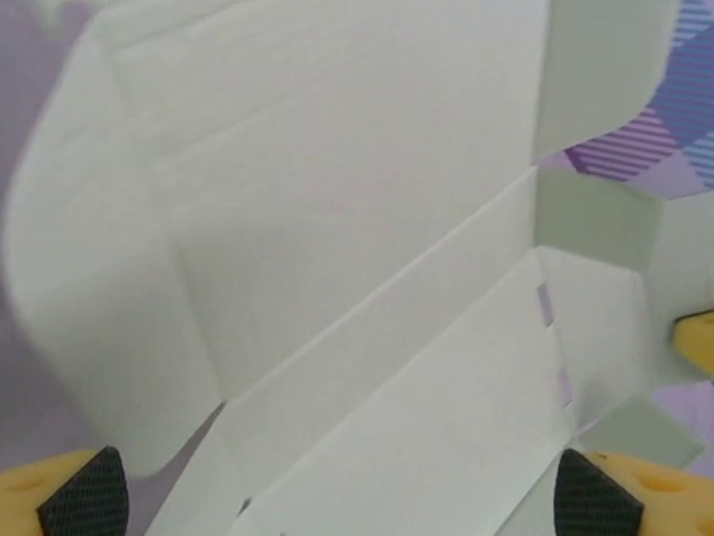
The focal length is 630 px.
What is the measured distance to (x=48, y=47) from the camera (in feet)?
0.88

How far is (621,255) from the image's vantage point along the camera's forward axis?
0.24m

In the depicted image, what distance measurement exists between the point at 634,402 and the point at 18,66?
1.012ft

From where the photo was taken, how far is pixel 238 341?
0.506 feet

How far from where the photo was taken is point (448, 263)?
215 mm

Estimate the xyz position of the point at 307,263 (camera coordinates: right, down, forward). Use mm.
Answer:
(-13, -1, 163)

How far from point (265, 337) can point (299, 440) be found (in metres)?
0.04

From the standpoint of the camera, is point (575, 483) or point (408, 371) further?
point (408, 371)

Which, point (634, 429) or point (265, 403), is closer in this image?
point (265, 403)

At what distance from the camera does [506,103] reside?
0.665 feet

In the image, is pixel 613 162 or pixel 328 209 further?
pixel 613 162

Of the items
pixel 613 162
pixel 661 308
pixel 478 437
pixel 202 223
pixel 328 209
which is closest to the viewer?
pixel 202 223

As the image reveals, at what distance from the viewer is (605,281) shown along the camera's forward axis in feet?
0.90

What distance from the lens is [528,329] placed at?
26.3 centimetres

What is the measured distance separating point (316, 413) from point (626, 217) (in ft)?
0.42

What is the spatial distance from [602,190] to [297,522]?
0.15 meters

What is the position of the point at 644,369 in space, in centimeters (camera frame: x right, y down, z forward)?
(13.2, 4.7, 29.4)

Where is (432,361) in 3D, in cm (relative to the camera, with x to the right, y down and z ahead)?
(2.7, 3.3, 22.7)

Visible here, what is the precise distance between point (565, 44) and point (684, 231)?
0.340ft

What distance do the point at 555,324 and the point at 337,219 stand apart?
5.74 inches

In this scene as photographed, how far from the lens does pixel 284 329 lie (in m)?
0.17

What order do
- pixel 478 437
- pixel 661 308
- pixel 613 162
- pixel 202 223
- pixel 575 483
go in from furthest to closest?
pixel 613 162 → pixel 661 308 → pixel 478 437 → pixel 202 223 → pixel 575 483

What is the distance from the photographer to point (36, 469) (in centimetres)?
8.3
